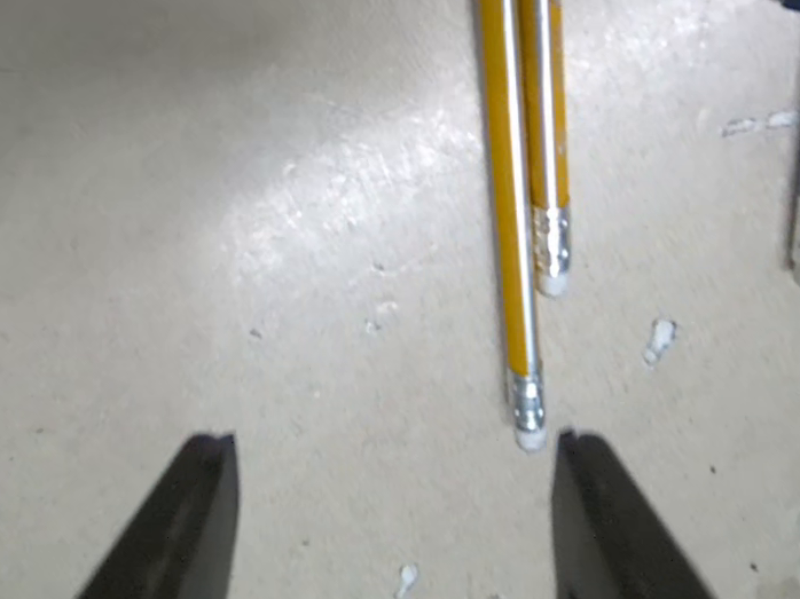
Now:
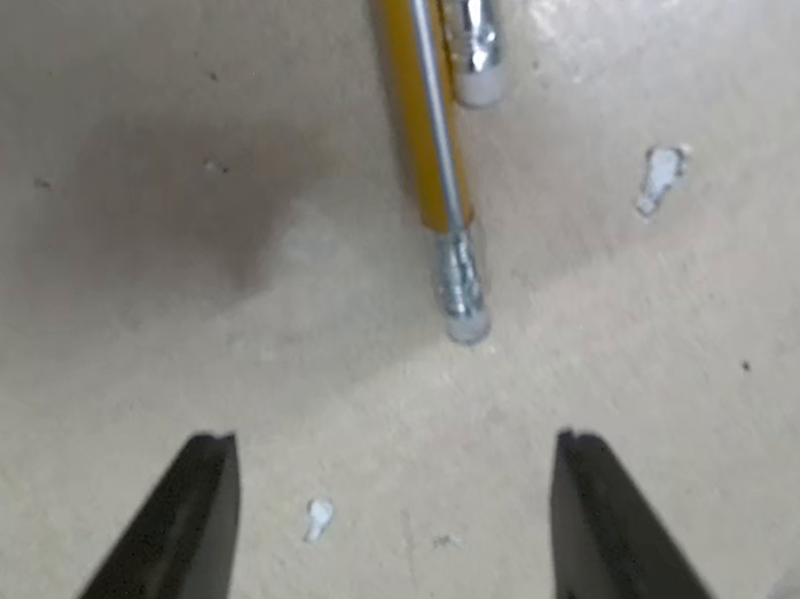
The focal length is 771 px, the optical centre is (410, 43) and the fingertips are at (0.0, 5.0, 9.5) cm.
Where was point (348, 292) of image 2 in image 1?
[450, 412]
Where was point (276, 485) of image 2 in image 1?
[380, 552]
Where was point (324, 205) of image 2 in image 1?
[441, 352]
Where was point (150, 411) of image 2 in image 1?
[299, 495]
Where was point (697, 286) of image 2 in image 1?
[682, 413]
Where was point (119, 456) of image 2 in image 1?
[271, 529]
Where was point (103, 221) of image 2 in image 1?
[291, 356]
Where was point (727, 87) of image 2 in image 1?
[705, 284]
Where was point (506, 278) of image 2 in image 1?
[555, 405]
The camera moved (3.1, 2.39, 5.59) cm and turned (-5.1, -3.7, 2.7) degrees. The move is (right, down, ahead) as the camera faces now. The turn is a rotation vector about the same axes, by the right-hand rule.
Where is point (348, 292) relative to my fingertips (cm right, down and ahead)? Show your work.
In image 1: (450, 412)
Lens distortion: small
Corrected for the turn = (450, 412) rotated by (5.1, 3.7, -2.7) degrees = (513, 329)
Disparity in x = 513 - 348 = 165 px
Pixels from centre = 513 - 410 = 103 px
Depth = (focal length * move right - pixels from centre * move ahead) / disparity = (771 * 3.1 - 103 * 5.59) / 165 = (2390.1 - 575.77) / 165 = 1814.33 / 165 = 11.0 cm
Right of the camera ~ -0.9 cm
Down from the camera ~ 3.3 cm
From the fingertips = (right, down, depth) - fingertips = (-0.9, 3.3, 11.0) - (0.0, 5.0, 9.5) = (-0.9, -1.7, 1.5) cm
Between the fingers? no
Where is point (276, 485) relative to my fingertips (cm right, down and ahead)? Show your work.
In image 1: (380, 552)
Lens distortion: small
Corrected for the turn = (380, 552) rotated by (5.1, 3.7, -2.7) degrees = (451, 459)
Disparity in x = 451 - 276 = 175 px
Pixels from centre = 451 - 410 = 41 px
Depth = (focal length * move right - pixels from centre * move ahead) / disparity = (771 * 3.1 - 41 * 5.59) / 175 = (2390.1 - 229.19) / 175 = 2160.91 / 175 = 12.3 cm
Right of the camera ~ -2.1 cm
Down from the camera ~ 6.6 cm
From the fingertips = (right, down, depth) - fingertips = (-2.1, 6.6, 12.3) - (0.0, 5.0, 9.5) = (-2.1, 1.6, 2.8) cm
Between the fingers? no
